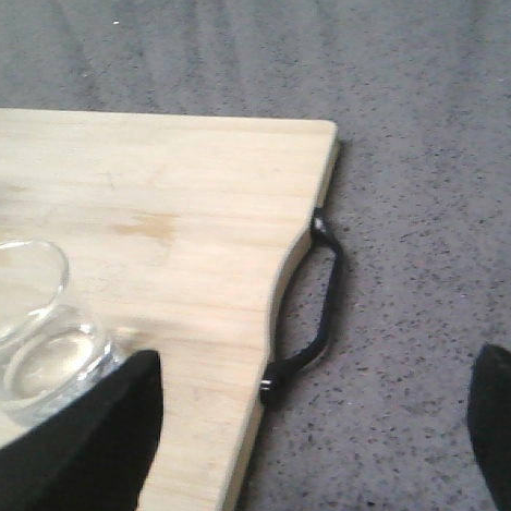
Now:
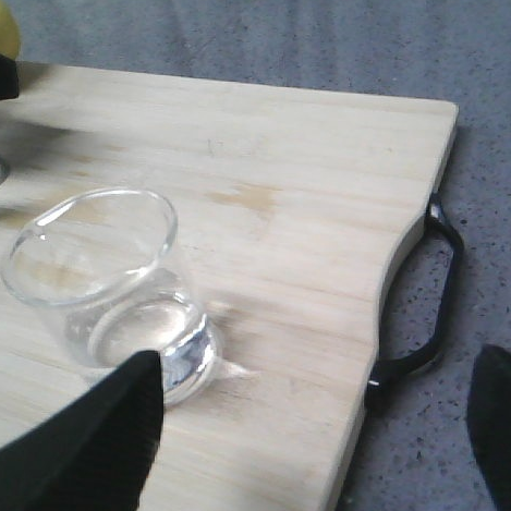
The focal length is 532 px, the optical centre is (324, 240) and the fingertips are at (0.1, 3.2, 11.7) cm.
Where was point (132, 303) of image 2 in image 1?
[43, 337]
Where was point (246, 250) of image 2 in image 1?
[149, 276]
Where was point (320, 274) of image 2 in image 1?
[218, 291]
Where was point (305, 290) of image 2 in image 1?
[204, 307]
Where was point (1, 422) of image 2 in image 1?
out of view
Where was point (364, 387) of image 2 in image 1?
[258, 387]
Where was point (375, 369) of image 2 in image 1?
[268, 370]
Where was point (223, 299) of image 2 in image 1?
[130, 324]
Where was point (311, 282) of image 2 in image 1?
[209, 300]
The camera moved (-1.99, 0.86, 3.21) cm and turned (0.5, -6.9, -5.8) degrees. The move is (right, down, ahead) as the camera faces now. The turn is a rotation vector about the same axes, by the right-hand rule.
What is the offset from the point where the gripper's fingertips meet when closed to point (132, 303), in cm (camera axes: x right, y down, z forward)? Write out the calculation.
Same point in image 1: (43, 337)
Lens distortion: small, but there's too little parallax to triangulate reliably
Estimated depth ~ 18.6 cm
Right of the camera = (x - centre x) * depth / focal length = (132 - 324) * 18.6 / 532 = -6.7 cm
Down from the camera = (y - centre y) * depth / focal length = (303 - 240) * 18.6 / 532 = 2.2 cm
Offset = (right, down, depth) - fingertips = (-6.7, 2.2, 18.6) - (0.1, 3.2, 11.7) = (-6.8, -1.0, 6.9) cm
Between the fingers? no
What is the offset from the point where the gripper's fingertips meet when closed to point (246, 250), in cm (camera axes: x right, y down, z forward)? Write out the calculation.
Same point in image 1: (149, 276)
Lens distortion: small
With the camera's turn undone = (149, 276) rotated by (-0.5, 6.9, 5.8) degrees = (215, 265)
Shift in x = 215 - 246 = -31 px
Pixels from centre = 215 - 324 = -109 px
Depth = (focal length * move right - pixels from centre * move ahead) / shift = (532 * (-1.99) - (-109) * 3.21) / (-31) = (-1058.68 - (-349.89)) / (-31) = -708.79 / (-31) = 22.9 cm
Right of the camera = (x - centre x) * depth / focal length = (246 - 324) * 22.9 / 532 = -3.4 cm
Down from the camera = (y - centre y) * depth / focal length = (250 - 240) * 22.9 / 532 = 0.4 cm
Offset = (right, down, depth) - fingertips = (-3.4, 0.4, 22.9) - (0.1, 3.2, 11.7) = (-3.5, -2.8, 11.2) cm
Between the fingers? no
